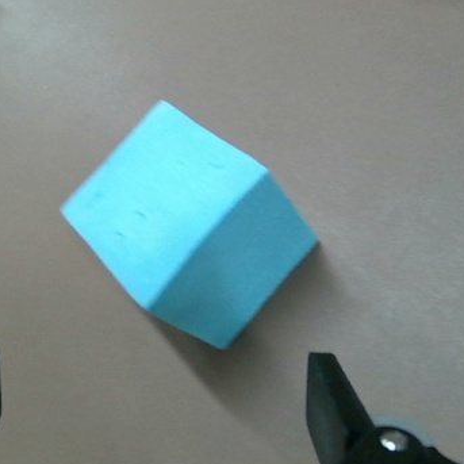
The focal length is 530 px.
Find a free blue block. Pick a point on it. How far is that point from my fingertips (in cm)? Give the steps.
Where the fingertips would meet: at (158, 363), depth ≈ 16.4 cm
Free blue block: at (181, 214), depth ≈ 17.8 cm
Forward = object depth - fingertip depth = 17.8 - 16.4 = 1.4 cm
Right of the fingertips ≈ 0.7 cm
Down from the fingertips ≈ -4.6 cm
Straight-line distance = √(forward² + right² + down²) = √(1.4² + 0.7² + (-4.6)²) = 4.9 cm
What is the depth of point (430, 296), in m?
0.188
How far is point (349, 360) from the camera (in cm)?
19.0
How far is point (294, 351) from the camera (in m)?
0.201
